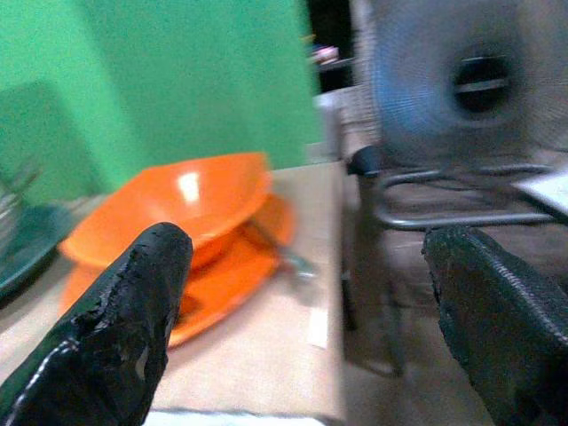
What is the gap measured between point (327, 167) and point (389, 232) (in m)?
0.408

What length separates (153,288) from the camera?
2.98 inches

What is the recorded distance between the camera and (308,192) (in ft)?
1.312

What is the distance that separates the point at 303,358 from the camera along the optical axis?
0.738ft

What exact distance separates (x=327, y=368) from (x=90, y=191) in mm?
476

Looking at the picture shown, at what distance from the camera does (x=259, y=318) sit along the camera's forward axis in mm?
260

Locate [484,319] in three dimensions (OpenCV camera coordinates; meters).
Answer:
(0.041, 0.023, 0.074)

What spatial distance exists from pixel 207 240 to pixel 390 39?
1.784 ft

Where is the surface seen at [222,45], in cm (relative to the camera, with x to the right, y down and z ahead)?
(-7.1, -18.7, 41.0)

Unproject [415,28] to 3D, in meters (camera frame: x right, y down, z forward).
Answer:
(0.223, -0.307, 0.609)

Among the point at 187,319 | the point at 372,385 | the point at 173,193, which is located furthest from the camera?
the point at 372,385

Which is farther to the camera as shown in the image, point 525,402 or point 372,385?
point 372,385

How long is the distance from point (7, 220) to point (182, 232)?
37.4 centimetres

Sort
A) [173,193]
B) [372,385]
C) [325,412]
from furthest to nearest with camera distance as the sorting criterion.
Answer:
1. [372,385]
2. [173,193]
3. [325,412]

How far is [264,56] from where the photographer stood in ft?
1.336

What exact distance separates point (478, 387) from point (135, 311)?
73 millimetres

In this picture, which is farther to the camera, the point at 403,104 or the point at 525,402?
the point at 403,104

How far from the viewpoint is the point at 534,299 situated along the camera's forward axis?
2.48 inches

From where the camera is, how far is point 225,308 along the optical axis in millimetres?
259

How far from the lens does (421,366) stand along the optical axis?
2.753ft

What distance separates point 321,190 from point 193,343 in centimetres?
21.1

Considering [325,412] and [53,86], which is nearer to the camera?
[325,412]

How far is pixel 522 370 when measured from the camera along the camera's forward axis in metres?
0.064
